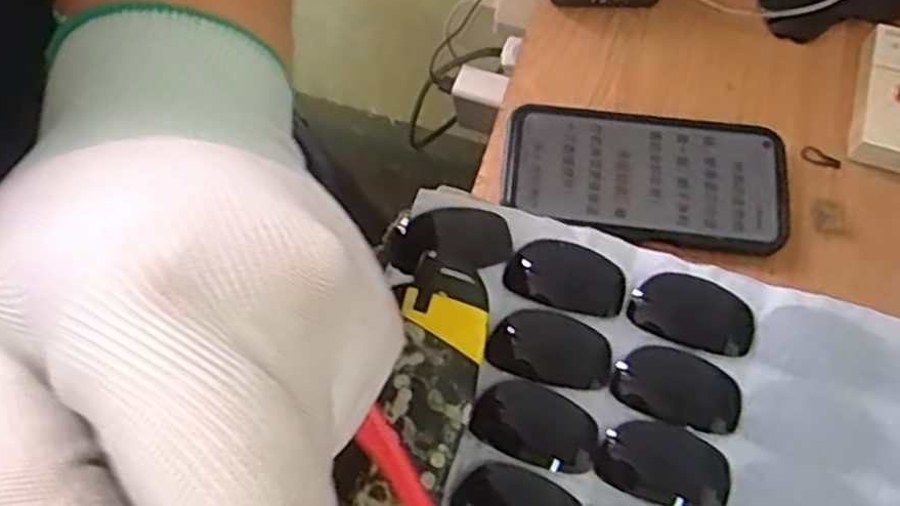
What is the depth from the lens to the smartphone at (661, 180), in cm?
48.4
